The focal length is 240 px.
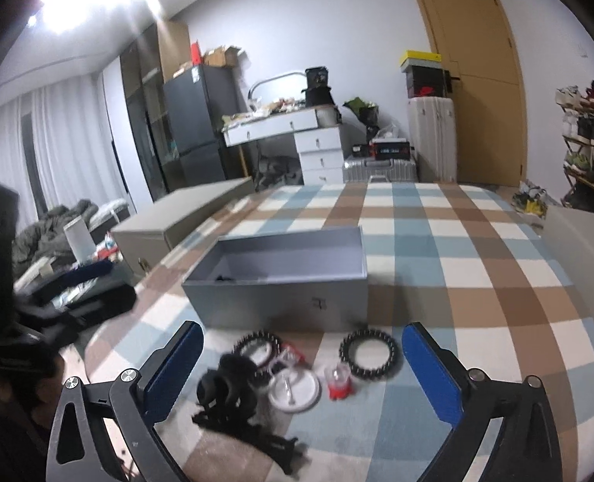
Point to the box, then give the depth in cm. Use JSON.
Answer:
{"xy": [281, 303], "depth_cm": 20.9}

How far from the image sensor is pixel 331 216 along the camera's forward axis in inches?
18.33

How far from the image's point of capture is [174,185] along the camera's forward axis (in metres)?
2.408

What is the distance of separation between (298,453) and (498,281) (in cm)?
28.6

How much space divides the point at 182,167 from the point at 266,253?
2.252 m

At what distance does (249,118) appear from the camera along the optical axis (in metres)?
1.744

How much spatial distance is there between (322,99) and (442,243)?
1622 millimetres

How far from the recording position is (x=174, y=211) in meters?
0.590

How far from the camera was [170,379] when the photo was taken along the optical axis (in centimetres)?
7.0

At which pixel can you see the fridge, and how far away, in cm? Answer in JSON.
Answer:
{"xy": [196, 125], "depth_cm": 183.8}

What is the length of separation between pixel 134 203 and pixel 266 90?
228.9cm

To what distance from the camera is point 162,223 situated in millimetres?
523

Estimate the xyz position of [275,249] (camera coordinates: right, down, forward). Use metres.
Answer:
(-0.027, 0.011, 0.298)

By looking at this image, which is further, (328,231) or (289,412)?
(328,231)

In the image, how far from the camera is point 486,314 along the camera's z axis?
18.1 cm

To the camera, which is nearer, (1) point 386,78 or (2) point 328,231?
(2) point 328,231

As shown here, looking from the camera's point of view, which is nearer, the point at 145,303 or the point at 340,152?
the point at 145,303

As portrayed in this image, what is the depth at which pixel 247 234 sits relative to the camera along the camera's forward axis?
1.523ft

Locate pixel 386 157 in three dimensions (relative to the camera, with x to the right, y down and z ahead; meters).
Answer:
(0.548, -0.521, 1.341)
